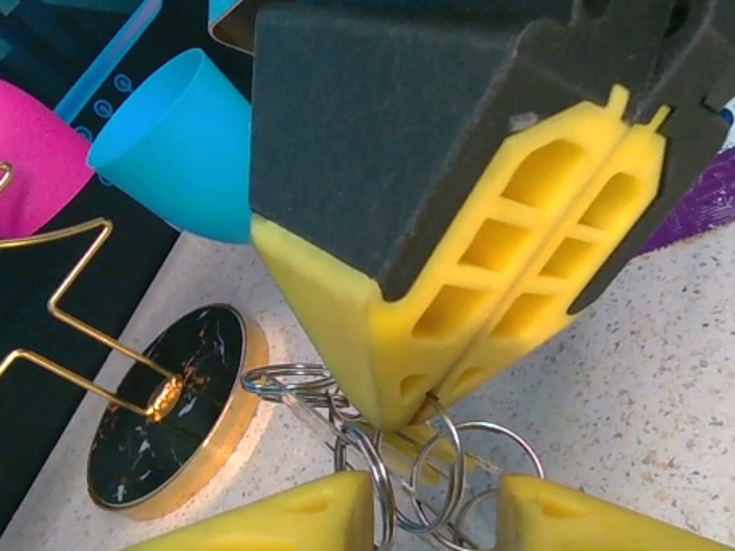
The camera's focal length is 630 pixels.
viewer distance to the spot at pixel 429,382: 10cm
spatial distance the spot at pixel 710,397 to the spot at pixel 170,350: 37cm
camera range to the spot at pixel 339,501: 8cm
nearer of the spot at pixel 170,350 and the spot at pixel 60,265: The spot at pixel 170,350
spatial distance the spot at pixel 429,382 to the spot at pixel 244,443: 32cm
